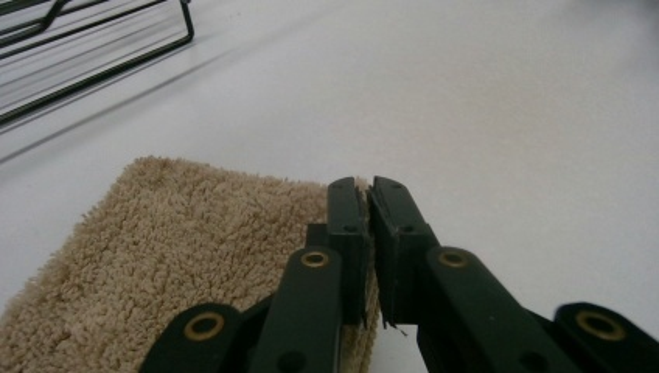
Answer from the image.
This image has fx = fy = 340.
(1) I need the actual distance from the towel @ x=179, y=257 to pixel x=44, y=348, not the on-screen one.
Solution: around 3.9cm
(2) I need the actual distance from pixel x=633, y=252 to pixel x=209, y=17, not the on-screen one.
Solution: around 29.6cm
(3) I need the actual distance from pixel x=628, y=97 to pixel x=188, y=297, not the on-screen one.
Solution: around 29.4cm
